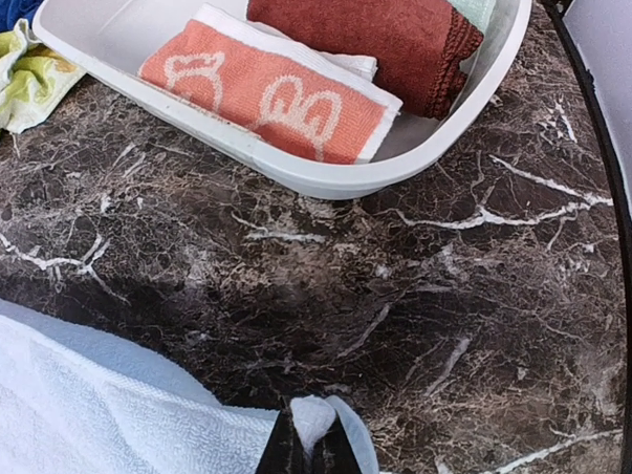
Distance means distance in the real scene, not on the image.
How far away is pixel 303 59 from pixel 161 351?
0.604 feet

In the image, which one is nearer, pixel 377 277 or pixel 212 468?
pixel 212 468

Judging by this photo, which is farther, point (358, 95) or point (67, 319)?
point (67, 319)

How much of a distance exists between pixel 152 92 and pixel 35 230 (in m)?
0.171

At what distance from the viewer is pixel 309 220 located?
220mm

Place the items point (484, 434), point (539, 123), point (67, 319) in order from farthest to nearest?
point (539, 123), point (67, 319), point (484, 434)

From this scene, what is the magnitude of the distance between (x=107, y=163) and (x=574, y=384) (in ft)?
1.212

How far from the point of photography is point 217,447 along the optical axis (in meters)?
0.155

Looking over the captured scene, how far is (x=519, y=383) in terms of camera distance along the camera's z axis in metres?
0.185

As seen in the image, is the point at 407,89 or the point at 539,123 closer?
the point at 407,89

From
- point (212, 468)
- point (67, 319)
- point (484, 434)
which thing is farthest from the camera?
point (67, 319)

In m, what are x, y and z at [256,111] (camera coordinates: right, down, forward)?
(-0.028, -0.059, 0.162)

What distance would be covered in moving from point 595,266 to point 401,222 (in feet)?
0.500

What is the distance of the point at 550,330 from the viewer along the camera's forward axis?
0.636ft

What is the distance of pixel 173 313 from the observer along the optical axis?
0.672 ft

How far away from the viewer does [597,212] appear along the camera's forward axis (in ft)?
0.710

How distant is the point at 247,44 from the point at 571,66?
1.000ft

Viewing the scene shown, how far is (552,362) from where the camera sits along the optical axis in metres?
0.188

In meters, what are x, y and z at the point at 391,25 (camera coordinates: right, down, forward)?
(0.046, -0.126, 0.187)

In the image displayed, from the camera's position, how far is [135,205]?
0.227 meters

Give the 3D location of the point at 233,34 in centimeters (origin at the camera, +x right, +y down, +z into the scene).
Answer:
(-4.4, -11.1, 17.1)

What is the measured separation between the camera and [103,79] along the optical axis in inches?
6.42

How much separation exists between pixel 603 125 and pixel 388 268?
0.277m
